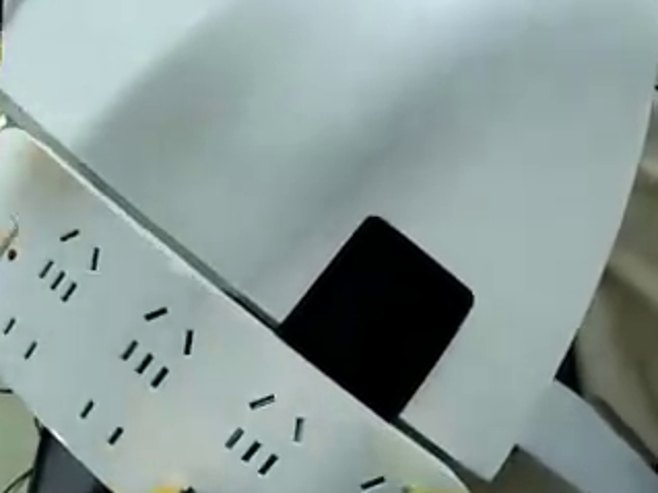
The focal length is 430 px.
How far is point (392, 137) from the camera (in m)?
0.160
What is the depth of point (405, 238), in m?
0.150
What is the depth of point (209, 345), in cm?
12.8
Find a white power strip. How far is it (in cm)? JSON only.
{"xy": [153, 357], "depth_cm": 12.7}
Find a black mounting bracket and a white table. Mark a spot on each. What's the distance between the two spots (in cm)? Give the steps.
Black mounting bracket: pixel (386, 314), depth ≈ 14.5 cm
White table: pixel (382, 27), depth ≈ 17.2 cm
Offset in the image plane ≈ 13.2 cm
Depth offset = 17.2 − 14.5 = 2.7 cm
Straight-line distance = √(offset in the image plane² + depth offset²) = √(13.2² + 2.7²) = 13.5 cm
